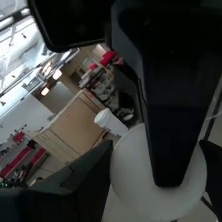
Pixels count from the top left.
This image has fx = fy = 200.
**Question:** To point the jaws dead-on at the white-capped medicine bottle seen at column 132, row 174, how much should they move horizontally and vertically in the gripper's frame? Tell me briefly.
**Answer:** Roughly 0.5 in left and 0.0 in down.

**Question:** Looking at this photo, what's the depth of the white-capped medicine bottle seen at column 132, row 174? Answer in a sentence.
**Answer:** Its depth is about 3.6 in.

